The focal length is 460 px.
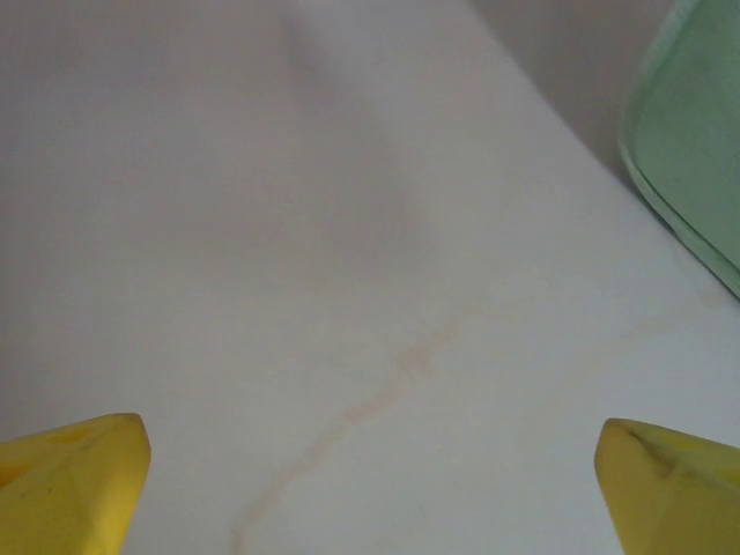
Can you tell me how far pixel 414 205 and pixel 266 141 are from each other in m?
0.076

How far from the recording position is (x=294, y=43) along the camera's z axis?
0.240m

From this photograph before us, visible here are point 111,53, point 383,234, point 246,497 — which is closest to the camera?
point 246,497

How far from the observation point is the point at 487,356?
157 mm

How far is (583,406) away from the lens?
148mm

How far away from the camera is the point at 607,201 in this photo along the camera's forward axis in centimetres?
18.6

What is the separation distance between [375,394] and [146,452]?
0.254ft

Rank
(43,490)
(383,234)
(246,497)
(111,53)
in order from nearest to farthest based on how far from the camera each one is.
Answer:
(43,490) < (246,497) < (383,234) < (111,53)

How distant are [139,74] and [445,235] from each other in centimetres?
18.1

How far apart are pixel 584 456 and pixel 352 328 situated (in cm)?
8.6

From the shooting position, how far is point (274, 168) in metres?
0.199

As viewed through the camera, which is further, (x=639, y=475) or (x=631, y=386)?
(x=631, y=386)

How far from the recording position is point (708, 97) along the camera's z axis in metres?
0.148

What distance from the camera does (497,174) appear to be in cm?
19.4

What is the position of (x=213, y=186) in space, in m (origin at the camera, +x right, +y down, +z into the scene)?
(-0.067, -0.039, 0.196)

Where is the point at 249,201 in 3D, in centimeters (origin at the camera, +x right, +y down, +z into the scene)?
(-5.0, -3.2, 19.1)

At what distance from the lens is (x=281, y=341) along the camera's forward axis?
16.2 cm

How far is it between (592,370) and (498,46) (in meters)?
0.171

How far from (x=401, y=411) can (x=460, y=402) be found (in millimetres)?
20

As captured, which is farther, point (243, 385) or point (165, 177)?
point (165, 177)

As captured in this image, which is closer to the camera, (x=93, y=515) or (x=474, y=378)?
(x=93, y=515)

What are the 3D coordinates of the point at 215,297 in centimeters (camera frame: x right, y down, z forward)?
(-5.7, 0.8, 17.1)

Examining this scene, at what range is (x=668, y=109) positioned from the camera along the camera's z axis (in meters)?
0.163
